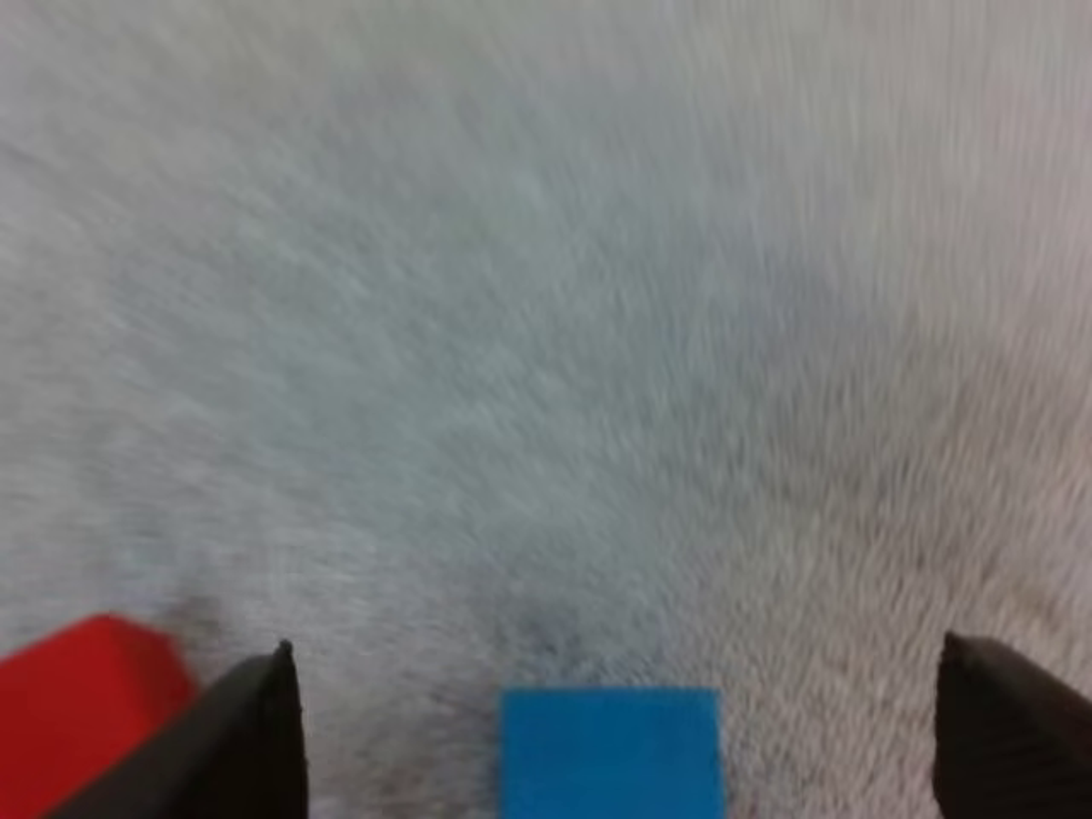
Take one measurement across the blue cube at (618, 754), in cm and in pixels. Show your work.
Physical span ≈ 3.8 cm
Opposite edges: (502, 754), (719, 754)
Span in pixels = 719 - 502 = 217 px
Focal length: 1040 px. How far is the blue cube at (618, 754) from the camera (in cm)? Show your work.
Depth = focal length × physical span / span in pixels = 1040 × 3.8 / 217 = 18.2 cm
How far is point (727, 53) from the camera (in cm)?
27.0
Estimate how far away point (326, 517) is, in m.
0.231
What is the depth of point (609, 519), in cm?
23.4
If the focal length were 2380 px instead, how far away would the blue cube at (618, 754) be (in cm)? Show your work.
Depth = focal length × physical span / span in pixels = 2380 × 3.8 / 217 = 41.7 cm
